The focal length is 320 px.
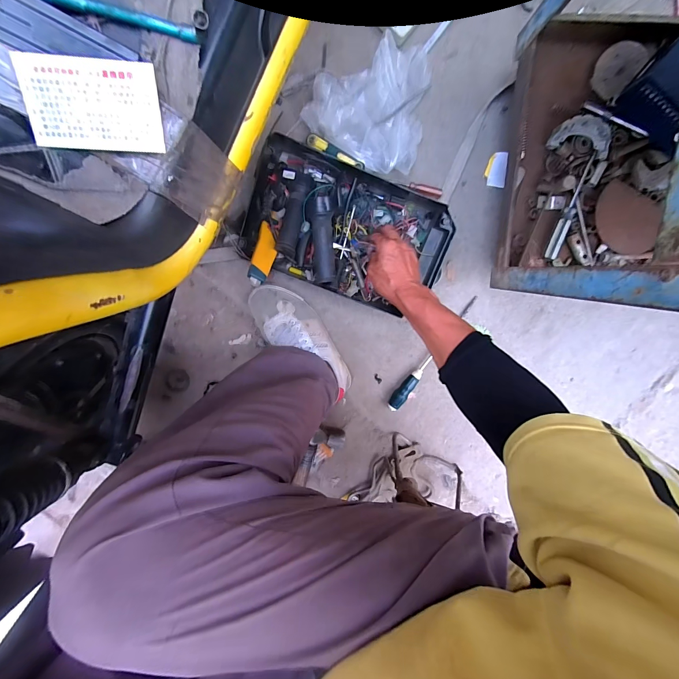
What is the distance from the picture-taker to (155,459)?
28.6 cm

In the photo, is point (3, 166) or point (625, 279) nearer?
point (3, 166)

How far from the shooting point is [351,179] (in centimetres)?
55.5

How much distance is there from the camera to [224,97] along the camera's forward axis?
11.31 inches

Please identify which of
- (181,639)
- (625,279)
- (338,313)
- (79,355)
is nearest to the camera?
(181,639)

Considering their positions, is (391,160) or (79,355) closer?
(79,355)

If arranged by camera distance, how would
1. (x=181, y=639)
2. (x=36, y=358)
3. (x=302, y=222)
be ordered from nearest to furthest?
(x=181, y=639) → (x=36, y=358) → (x=302, y=222)

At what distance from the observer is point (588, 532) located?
0.634 feet

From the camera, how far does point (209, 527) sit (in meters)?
0.247

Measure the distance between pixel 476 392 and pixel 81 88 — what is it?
0.458 metres

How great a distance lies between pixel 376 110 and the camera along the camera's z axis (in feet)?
1.758

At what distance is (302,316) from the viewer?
62.3cm

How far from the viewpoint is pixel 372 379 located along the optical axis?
27.28 inches

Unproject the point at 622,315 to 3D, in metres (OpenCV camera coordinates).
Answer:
(0.585, -0.050, 0.664)

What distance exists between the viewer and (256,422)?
13.68 inches

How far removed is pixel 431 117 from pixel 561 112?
0.666 feet

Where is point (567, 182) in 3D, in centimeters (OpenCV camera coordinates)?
(37.5, -25.8, 52.6)

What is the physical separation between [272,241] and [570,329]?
2.080 feet

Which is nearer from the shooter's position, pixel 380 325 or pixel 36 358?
pixel 36 358

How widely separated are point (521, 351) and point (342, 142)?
21.28 inches

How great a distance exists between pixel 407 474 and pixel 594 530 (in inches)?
21.93

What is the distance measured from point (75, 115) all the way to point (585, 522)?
44.0cm

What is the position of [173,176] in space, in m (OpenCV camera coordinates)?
(-0.142, -0.139, 0.274)
